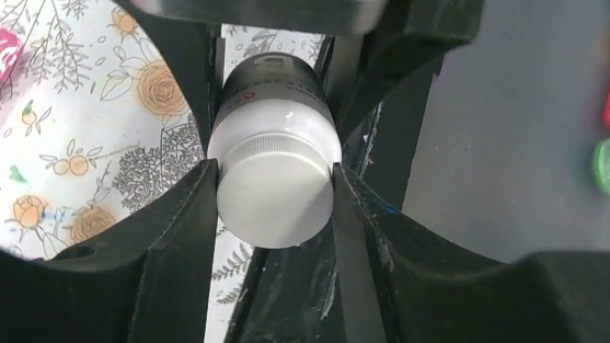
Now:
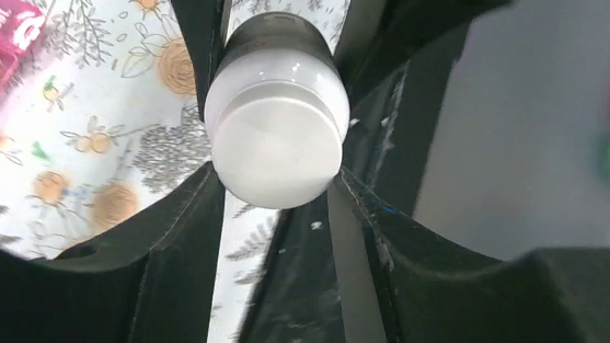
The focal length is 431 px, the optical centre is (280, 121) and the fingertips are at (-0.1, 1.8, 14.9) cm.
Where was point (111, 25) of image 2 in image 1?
[89, 50]
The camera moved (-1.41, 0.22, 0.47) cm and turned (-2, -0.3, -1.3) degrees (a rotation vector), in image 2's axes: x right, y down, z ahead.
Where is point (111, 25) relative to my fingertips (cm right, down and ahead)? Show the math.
In image 1: (89, 50)
Lens distortion: small
Without the rotation = (89, 50) rotated by (2, 0.3, 1.3) degrees = (92, 30)
Disparity in x = 92 - 111 = -19 px
Pixels from centre = 92 - 280 = -188 px
Depth = (focal length * move right - pixels from centre * move ahead) / disparity = (431 * (-1.41) - (-188) * 0.47) / (-19) = (-607.71 - (-88.36)) / (-19) = -519.35 / (-19) = 27.3 cm
Right of the camera = (x - centre x) * depth / focal length = (111 - 280) * 27.3 / 431 = -10.7 cm
Down from the camera = (y - centre y) * depth / focal length = (25 - 121) * 27.3 / 431 = -6.1 cm
From the fingertips = (right, down, depth) - fingertips = (-10.7, -6.1, 27.3) - (-0.1, 1.8, 14.9) = (-10.6, -7.9, 12.4) cm
Between the fingers? no
